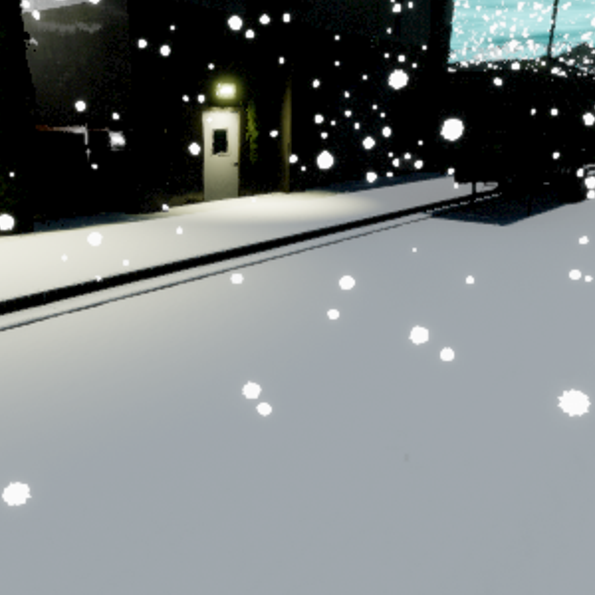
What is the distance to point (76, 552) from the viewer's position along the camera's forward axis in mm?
3753

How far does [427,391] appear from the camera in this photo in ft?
20.8

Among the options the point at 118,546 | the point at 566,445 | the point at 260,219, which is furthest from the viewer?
the point at 260,219

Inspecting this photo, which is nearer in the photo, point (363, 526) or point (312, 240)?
point (363, 526)

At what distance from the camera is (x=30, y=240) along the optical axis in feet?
39.3

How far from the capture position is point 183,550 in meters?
3.82

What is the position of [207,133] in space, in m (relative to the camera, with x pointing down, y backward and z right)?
(-4.41, -17.44, -2.52)

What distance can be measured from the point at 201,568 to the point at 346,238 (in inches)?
430

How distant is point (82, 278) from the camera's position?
9.12 meters

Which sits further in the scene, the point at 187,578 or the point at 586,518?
the point at 586,518

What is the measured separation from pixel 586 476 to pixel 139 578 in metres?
3.36

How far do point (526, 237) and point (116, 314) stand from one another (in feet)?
33.0

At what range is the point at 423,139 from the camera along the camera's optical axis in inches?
1093

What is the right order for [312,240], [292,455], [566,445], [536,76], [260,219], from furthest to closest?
[536,76], [260,219], [312,240], [566,445], [292,455]

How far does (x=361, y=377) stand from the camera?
21.7 ft

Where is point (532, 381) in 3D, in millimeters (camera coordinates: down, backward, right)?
(887, -6671, 2380)

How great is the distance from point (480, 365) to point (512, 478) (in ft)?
7.77

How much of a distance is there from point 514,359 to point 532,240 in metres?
7.86

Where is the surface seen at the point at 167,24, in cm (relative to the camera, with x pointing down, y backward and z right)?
(-660, -1565, -322)

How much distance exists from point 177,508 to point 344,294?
5901 millimetres

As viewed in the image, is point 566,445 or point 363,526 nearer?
point 363,526

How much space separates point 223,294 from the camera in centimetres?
960

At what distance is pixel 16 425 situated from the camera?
17.5 feet
